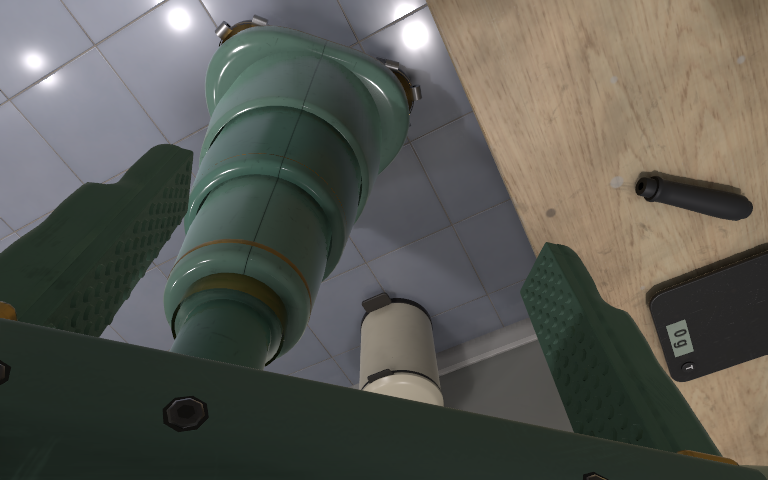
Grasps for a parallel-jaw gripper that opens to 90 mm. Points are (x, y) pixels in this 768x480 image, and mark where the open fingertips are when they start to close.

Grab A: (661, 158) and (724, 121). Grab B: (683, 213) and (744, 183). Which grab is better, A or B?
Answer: B

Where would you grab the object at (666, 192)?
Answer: [[679, 213], [701, 174]]

